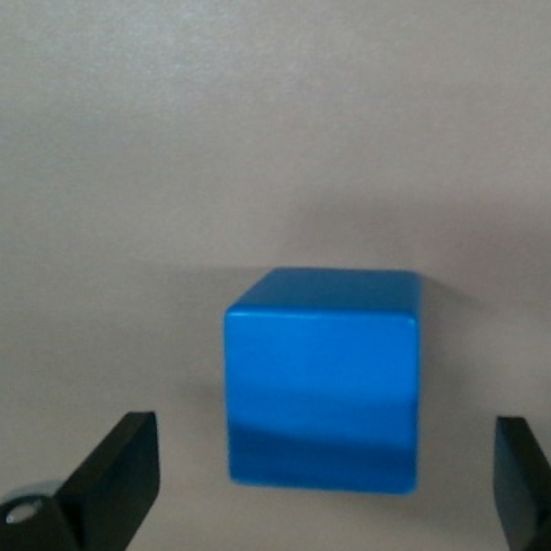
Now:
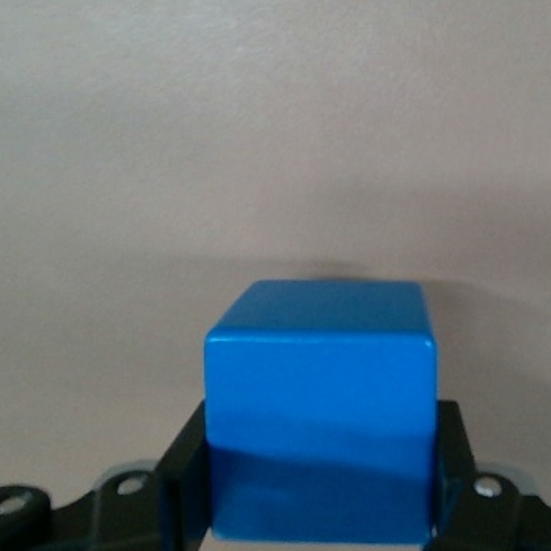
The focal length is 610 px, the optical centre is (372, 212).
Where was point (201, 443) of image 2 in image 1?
on the gripper
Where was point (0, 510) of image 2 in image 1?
on the gripper
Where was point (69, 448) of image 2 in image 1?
[12, 471]
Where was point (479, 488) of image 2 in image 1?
on the gripper
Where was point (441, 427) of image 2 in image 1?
on the gripper
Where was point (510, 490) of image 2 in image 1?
on the gripper
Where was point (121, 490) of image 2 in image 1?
on the gripper
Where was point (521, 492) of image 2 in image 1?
on the gripper
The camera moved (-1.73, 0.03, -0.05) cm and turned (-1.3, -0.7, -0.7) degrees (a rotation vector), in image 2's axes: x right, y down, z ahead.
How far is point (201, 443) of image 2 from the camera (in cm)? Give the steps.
In image 1: it moves with the camera, so can't triangulate
Estimated depth ≈ 13.3 cm
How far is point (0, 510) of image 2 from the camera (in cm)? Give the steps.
In image 1: it moves with the camera, so can't triangulate
Estimated depth ≈ 10.4 cm
